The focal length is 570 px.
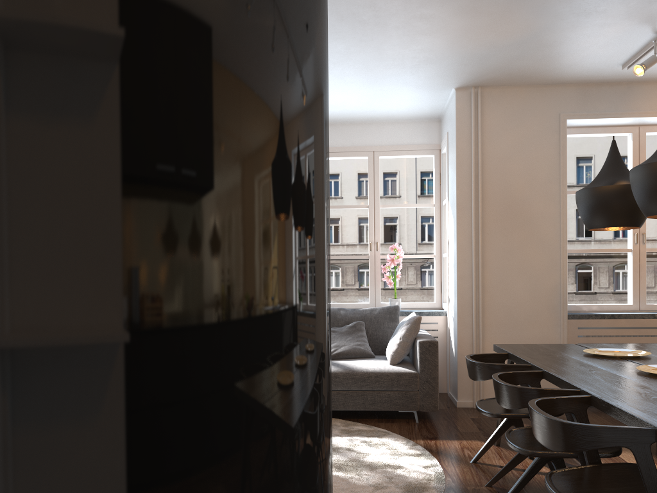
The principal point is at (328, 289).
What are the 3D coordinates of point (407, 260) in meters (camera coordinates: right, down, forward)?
(8.20, -2.92, 58.70)

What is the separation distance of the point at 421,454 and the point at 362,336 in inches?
65.6

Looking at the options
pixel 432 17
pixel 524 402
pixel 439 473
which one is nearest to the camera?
pixel 524 402

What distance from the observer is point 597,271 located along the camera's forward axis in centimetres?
4795

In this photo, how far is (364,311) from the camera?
17.7 ft

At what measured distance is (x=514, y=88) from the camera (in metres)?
4.91

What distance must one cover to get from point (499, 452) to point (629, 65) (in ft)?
10.3

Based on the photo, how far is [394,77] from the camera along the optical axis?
4657 millimetres

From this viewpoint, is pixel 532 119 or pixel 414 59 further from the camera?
pixel 532 119

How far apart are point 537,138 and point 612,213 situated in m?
1.98

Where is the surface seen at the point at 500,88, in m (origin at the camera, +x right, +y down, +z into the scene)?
(1.49, -1.74, 4.92)

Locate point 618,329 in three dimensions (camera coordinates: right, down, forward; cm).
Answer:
(249, 35, 488)

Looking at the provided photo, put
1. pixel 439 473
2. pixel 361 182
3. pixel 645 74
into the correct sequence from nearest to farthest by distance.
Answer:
pixel 439 473 < pixel 645 74 < pixel 361 182

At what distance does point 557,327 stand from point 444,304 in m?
1.14

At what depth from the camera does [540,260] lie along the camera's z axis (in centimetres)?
492

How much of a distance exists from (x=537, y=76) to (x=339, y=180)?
2251 inches

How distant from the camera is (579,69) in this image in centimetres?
453

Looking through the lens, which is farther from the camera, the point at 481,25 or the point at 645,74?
the point at 645,74

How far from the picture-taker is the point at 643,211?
265 centimetres

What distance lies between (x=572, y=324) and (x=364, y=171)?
186 ft

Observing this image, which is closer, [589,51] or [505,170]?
[589,51]

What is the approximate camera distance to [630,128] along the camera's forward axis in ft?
16.7

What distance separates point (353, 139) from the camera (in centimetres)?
596
